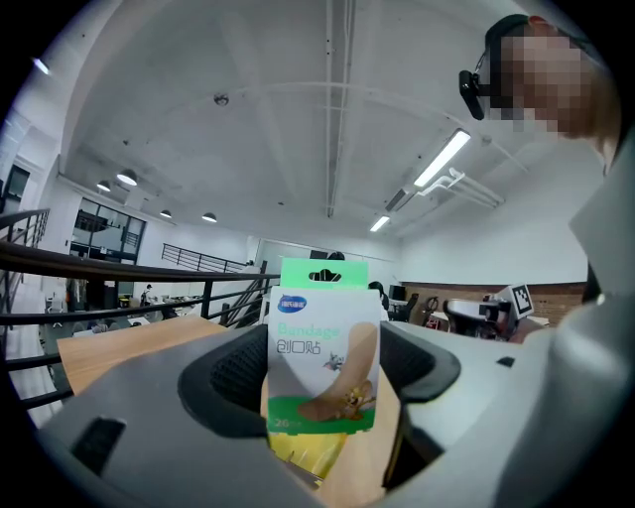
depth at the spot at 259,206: 5.70 m
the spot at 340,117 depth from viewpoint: 1.69 m
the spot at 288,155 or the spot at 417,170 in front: the spot at 417,170
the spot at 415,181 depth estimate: 2.08 m
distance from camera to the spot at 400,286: 5.09 m
